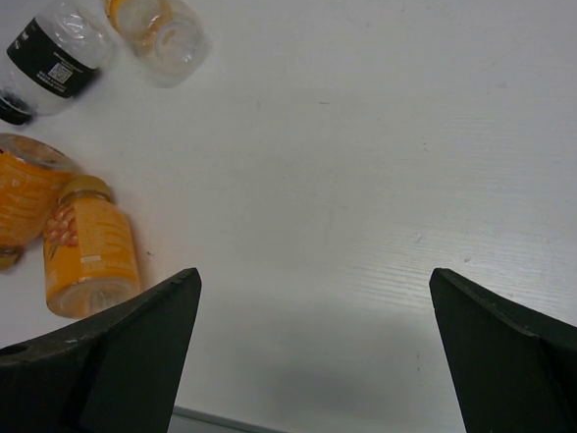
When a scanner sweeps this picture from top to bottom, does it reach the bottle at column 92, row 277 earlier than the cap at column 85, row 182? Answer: no
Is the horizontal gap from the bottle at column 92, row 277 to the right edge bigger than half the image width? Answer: yes
